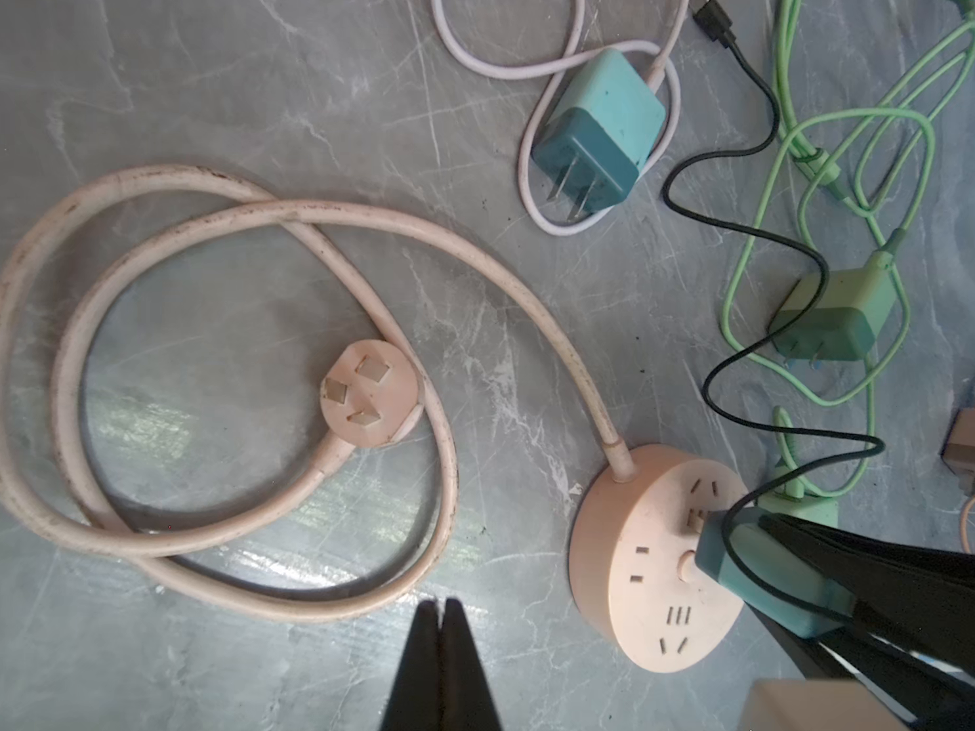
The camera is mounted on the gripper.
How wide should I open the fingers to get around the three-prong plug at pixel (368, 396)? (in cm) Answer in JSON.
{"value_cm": 3.5}
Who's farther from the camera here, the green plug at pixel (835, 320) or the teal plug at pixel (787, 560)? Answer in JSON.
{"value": "green plug"}
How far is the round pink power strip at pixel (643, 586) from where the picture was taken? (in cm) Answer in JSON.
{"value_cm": 20.5}
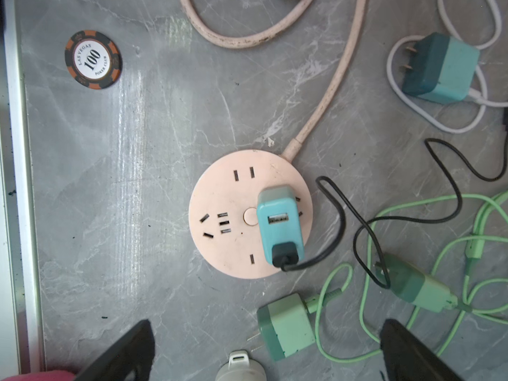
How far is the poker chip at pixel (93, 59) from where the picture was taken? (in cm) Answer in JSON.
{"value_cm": 18.8}
